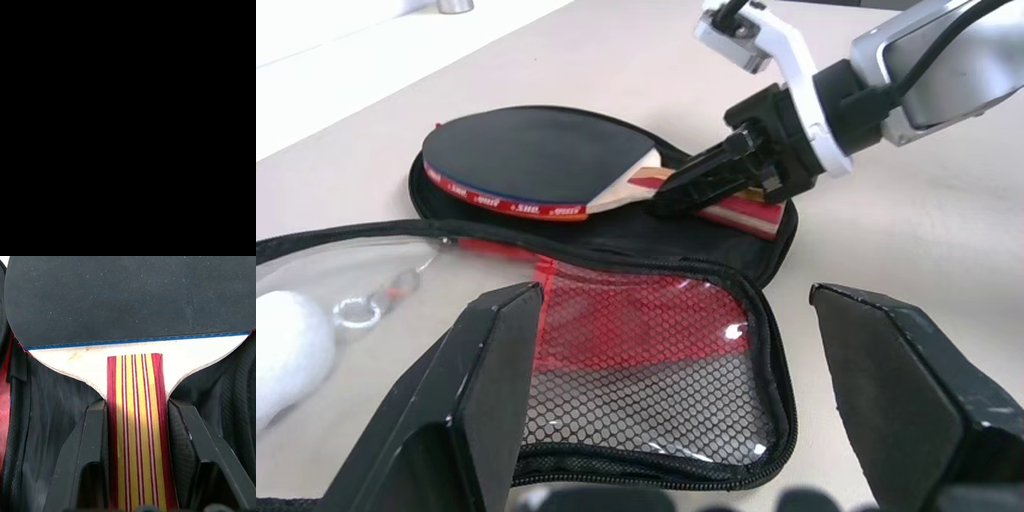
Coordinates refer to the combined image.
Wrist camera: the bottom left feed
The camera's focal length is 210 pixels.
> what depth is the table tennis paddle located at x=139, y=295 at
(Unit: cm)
10.5cm
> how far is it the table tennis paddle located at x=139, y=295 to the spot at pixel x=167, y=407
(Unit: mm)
58mm
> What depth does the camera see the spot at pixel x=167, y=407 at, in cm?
8.6cm
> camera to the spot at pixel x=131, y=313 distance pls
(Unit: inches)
4.1in
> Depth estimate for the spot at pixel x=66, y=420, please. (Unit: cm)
11.2cm
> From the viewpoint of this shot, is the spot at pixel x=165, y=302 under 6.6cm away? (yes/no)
no
